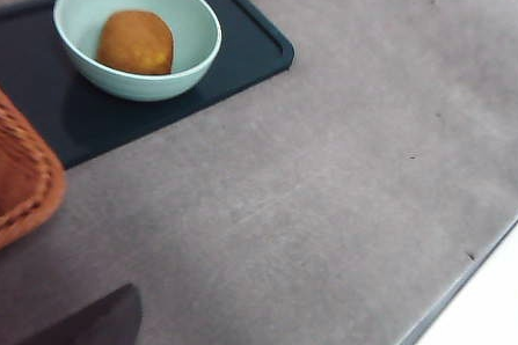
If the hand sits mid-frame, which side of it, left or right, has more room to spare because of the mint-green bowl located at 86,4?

Right.

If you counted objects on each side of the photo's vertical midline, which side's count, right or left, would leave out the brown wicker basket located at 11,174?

Right.

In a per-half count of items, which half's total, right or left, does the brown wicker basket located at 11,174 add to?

Left.

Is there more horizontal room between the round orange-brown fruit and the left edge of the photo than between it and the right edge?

No.

